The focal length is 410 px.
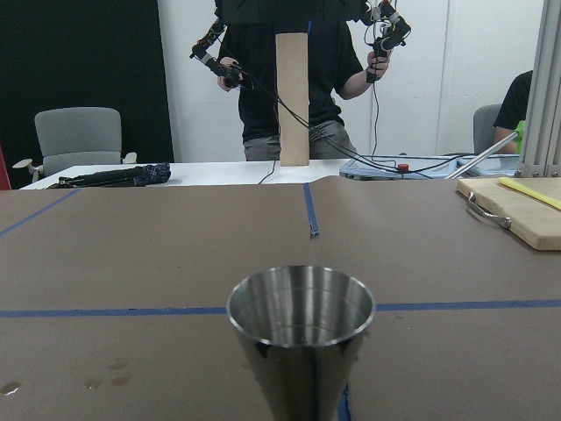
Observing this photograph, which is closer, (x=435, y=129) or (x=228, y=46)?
(x=228, y=46)

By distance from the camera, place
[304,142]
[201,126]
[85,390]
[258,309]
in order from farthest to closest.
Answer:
[201,126] > [304,142] > [85,390] > [258,309]

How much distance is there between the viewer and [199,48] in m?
1.393

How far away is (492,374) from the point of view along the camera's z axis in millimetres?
261

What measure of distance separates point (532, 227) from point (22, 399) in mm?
488

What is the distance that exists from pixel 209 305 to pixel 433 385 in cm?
18.6

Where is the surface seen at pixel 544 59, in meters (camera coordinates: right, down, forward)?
(0.405, -0.236, 0.623)

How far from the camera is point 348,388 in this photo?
9.99 inches

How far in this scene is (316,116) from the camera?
5.345 ft

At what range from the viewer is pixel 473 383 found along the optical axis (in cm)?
25.4

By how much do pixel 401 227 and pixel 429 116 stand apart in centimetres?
226.4

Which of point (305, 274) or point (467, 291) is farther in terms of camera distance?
point (467, 291)

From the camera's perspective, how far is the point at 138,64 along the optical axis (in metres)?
2.298

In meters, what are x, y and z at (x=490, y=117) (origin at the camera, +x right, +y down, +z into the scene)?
(0.914, -0.417, 1.776)

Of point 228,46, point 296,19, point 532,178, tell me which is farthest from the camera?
point 228,46

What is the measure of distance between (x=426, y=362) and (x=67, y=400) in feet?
0.762

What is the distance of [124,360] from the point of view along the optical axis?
286 mm

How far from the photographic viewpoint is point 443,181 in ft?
2.307

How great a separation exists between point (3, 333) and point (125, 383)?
132 millimetres

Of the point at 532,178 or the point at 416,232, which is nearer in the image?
the point at 416,232

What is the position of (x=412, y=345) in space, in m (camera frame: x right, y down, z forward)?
(0.094, 0.095, 0.292)

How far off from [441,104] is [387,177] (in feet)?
5.639

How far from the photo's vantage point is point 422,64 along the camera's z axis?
244.2 centimetres
